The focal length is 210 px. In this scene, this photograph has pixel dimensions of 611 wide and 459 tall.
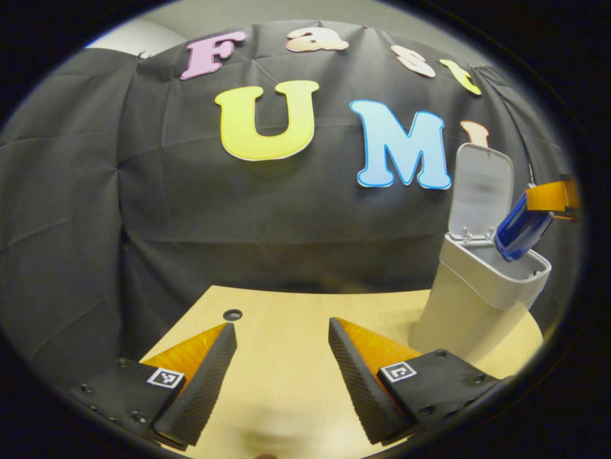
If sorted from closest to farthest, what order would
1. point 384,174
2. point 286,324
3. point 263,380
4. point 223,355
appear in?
point 223,355, point 263,380, point 286,324, point 384,174

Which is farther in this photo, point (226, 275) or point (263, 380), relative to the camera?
point (226, 275)

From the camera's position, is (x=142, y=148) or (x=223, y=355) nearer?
(x=223, y=355)

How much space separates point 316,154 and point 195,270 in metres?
0.644

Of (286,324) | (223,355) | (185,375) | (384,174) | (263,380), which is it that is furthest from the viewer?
(384,174)

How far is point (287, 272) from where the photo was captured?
67.8 centimetres

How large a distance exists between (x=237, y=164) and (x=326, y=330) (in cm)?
60.5

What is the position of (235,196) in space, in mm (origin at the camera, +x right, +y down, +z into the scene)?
(-220, -120, 608)

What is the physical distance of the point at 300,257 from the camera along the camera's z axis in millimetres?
661

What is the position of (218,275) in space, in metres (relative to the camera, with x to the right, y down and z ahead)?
(-0.320, 0.197, 0.691)

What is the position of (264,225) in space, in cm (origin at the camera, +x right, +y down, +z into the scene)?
(-12.9, -1.5, 63.3)

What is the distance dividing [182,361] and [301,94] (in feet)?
2.380

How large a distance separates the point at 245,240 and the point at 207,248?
15.4cm

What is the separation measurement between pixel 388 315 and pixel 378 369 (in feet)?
1.795

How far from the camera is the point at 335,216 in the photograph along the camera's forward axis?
621 mm

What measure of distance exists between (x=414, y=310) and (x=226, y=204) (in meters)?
0.716

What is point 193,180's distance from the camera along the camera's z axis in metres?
0.592

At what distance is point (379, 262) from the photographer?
2.167ft

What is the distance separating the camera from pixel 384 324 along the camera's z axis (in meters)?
0.487

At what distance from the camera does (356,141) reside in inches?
21.98

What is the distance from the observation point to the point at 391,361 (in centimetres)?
7.6

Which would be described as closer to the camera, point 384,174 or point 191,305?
point 384,174

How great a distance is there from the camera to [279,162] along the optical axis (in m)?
0.579
